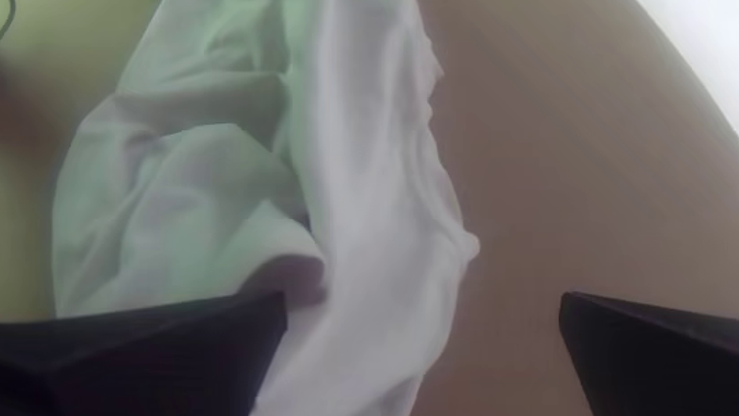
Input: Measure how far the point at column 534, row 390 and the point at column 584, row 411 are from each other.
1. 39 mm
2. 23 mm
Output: 1
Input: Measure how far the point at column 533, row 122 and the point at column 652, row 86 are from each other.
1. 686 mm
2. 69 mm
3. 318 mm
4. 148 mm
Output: 4
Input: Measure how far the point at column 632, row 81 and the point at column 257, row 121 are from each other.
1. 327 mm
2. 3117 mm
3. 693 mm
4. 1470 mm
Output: 1
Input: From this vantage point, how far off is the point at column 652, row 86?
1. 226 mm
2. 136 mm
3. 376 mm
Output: 3
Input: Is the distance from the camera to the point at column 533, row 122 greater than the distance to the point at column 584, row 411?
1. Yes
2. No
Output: 1
